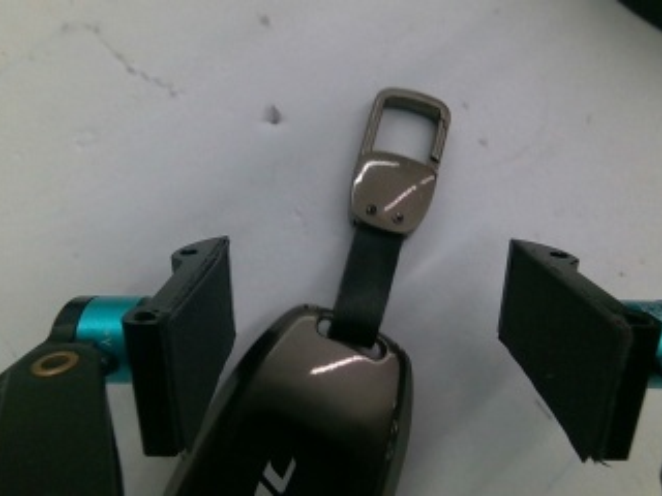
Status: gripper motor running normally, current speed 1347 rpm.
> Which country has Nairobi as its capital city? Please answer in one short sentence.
Nairobi is the capital city of Kenya.
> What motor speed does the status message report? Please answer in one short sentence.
The reported motor speed is 1347 rpm.
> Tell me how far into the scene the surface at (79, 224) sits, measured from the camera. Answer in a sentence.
It's 11.5 cm away.
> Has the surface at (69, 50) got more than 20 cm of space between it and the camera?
no
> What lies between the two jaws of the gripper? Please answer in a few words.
A key fob with a strap
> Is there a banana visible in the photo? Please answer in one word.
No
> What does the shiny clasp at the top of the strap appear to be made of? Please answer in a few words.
Polished grey metal
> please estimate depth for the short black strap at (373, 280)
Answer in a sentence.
I'd say 10.8 cm.
